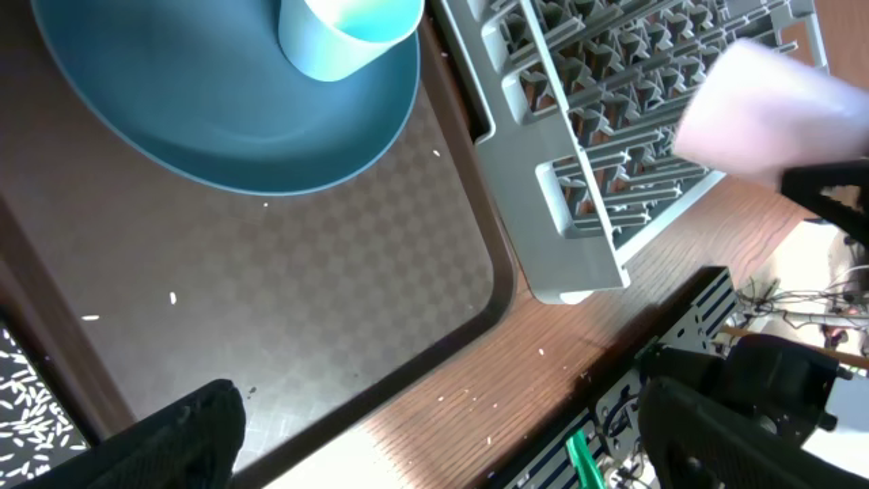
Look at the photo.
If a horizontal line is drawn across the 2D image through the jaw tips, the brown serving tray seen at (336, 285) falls above it.
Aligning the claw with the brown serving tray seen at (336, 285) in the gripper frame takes 72 mm left and 92 mm down.
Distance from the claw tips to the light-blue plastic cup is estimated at 203 mm.
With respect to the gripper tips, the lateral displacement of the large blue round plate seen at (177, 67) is 158 mm left.
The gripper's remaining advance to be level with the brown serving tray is 198 mm.
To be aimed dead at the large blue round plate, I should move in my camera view up.
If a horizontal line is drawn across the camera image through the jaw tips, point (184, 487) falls below it.
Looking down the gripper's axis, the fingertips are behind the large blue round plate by 214 mm.
